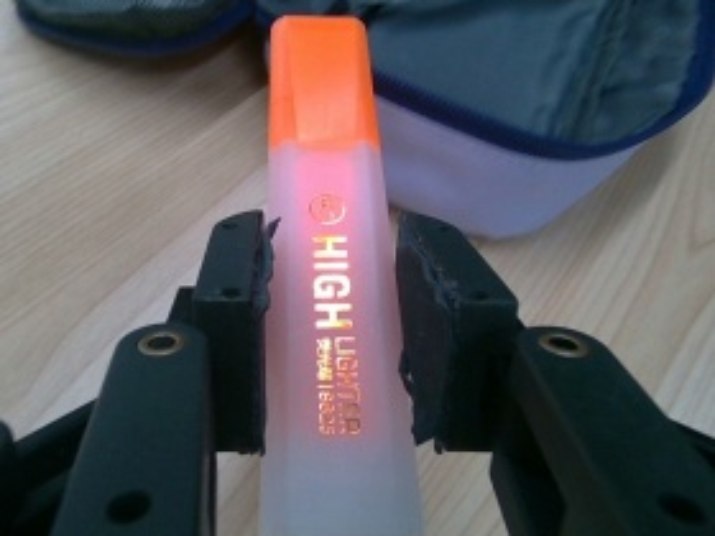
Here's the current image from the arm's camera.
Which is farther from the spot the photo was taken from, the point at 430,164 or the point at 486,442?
The point at 430,164.
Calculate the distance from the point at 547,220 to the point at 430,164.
~4.5 cm.
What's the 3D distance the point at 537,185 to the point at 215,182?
~10.1 cm.
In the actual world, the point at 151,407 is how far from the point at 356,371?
~3.7 cm.
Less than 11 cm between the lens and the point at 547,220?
Nope.
